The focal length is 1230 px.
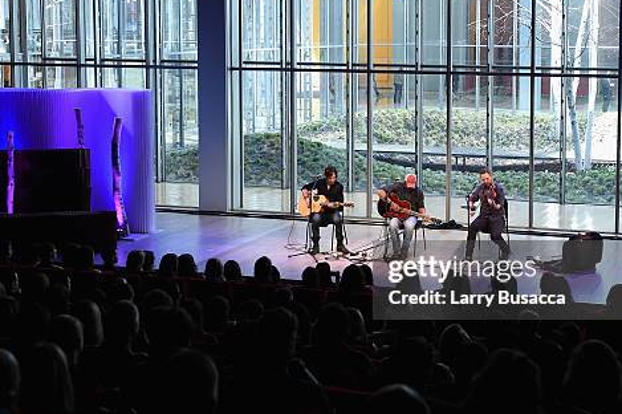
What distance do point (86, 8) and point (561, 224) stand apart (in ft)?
29.2

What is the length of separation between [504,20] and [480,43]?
0.49 metres

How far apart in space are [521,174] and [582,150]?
986 millimetres

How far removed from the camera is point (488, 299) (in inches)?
405

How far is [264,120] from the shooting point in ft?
65.9

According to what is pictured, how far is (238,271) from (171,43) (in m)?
10.4

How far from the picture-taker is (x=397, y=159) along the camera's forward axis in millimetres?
19536

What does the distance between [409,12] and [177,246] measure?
532 centimetres

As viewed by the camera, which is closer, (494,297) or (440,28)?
(494,297)

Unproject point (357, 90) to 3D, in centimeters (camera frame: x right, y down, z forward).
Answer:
(74, -184, 1948)

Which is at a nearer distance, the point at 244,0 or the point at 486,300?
the point at 486,300

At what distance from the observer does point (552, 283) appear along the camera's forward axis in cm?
1026

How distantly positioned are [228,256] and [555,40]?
5.93 metres

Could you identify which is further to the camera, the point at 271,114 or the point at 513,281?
the point at 271,114

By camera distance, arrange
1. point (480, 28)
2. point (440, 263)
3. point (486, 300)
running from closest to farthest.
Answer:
point (486, 300) < point (440, 263) < point (480, 28)

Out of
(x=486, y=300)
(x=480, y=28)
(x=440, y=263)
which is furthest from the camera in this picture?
(x=480, y=28)

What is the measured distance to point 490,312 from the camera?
906cm

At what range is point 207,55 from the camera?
19.9 meters

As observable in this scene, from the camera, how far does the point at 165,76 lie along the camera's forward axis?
20732 millimetres

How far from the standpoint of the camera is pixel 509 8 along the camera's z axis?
18.6 m

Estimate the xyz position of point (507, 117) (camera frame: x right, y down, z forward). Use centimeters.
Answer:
(298, -136, 1868)

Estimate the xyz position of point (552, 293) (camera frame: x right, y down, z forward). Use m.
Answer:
(2.00, 0.72, 10.20)

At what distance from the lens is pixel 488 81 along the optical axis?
18.6m
